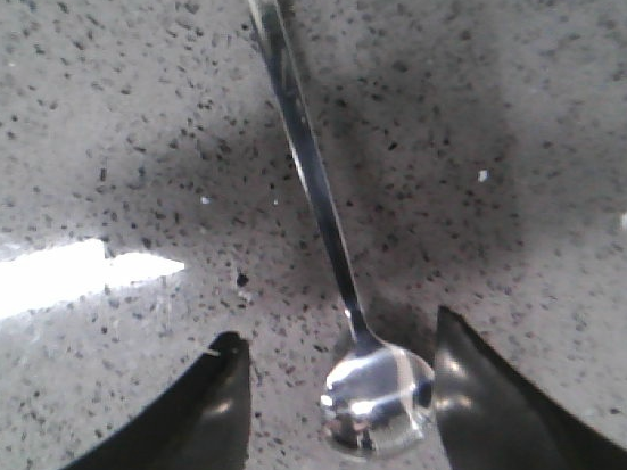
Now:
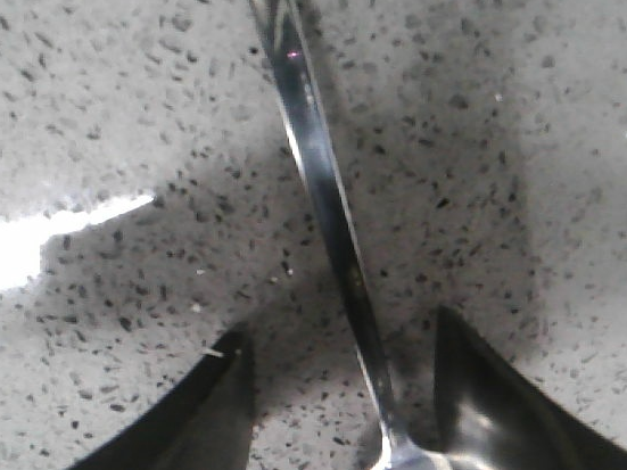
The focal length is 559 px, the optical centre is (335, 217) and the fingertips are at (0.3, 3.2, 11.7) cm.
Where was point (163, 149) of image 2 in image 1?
[177, 102]
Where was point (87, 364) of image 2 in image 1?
[116, 277]
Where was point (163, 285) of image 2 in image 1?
[176, 211]
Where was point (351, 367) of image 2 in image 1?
[326, 283]
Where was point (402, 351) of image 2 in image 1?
[367, 269]
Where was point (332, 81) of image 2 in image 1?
[303, 50]
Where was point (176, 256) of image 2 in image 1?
[187, 188]
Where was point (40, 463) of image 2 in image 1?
[74, 365]
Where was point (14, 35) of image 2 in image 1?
[70, 16]
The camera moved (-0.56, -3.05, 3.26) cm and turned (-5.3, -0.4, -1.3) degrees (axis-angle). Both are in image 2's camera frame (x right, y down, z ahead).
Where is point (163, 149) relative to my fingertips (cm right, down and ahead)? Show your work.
Match in image 1: (177, 102)
Lens distortion: small
With the camera's turn undone = (177, 102) rotated by (5.3, 0.4, 1.3) degrees = (181, 44)
Shift in y = 44 - 149 = -105 px
Pixels from centre = 44 - 217 = -173 px
Depth = (focal length * move down - pixels from centre * move ahead) / shift = (559 * (-3.05) - (-173) * 3.26) / (-105) = (-1704.95 - (-563.98)) / (-105) = -1140.97 / (-105) = 10.9 cm
Right of the camera = (x - centre x) * depth / focal length = (163 - 335) * 10.9 / 559 = -3.4 cm
Down from the camera = (y - centre y) * depth / focal length = (149 - 217) * 10.9 / 559 = -1.3 cm
From the fingertips = (right, down, depth) - fingertips = (-3.4, -1.3, 10.9) - (0.3, 3.2, 11.7) = (-3.7, -4.5, -0.8) cm
Between the fingers? no
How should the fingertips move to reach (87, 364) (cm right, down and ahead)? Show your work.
Match in image 1: (116, 277)
Lens distortion: small
With the camera's turn undone = (116, 277) rotated by (5.3, 0.4, 1.3) degrees = (121, 220)
Shift in y = 220 - 364 = -144 px
Pixels from centre = 220 - 217 = 3 px
Depth = (focal length * move down - pixels from centre * move ahead) / shift = (559 * (-3.05) - 3 * 3.26) / (-144) = (-1704.95 - 9.78) / (-144) = -1714.73 / (-144) = 11.9 cm
Right of the camera = (x - centre x) * depth / focal length = (87 - 335) * 11.9 / 559 = -5.3 cm
Down from the camera = (y - centre y) * depth / focal length = (364 - 217) * 11.9 / 559 = 3.1 cm
From the fingertips = (right, down, depth) - fingertips = (-5.3, 3.1, 11.9) - (0.3, 3.2, 11.7) = (-5.6, -0.1, 0.2) cm
Between the fingers? no
